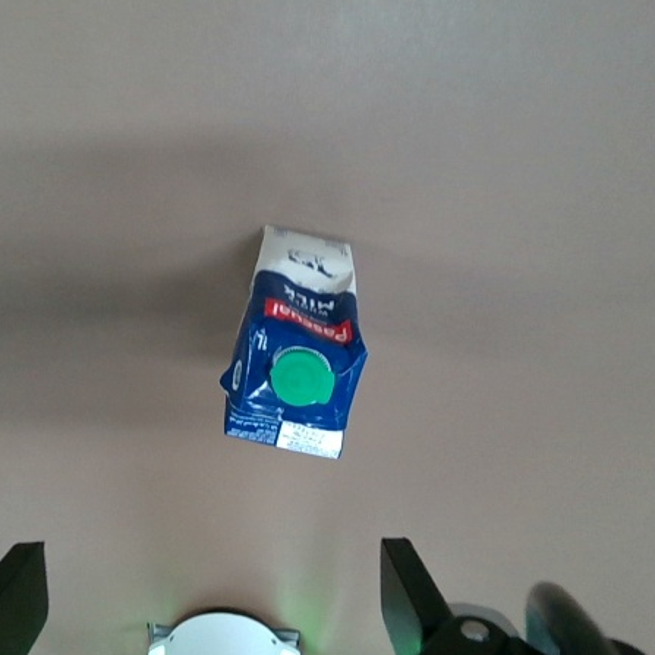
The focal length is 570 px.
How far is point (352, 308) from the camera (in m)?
0.367
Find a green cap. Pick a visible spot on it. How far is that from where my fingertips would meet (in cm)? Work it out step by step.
Where the fingertips would meet: at (213, 548), depth ≈ 16.4 cm
Green cap: at (301, 372), depth ≈ 31.6 cm
Ahead = object depth - fingertip depth = 31.6 - 16.4 = 15.2 cm
Right of the fingertips ≈ 3.9 cm
Down from the fingertips ≈ -4.3 cm
Total distance = √(ahead² + right² + down²) = √(15.2² + 3.9² + (-4.3)²) = 16.3 cm
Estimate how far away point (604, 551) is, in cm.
62.3
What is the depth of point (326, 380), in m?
0.314
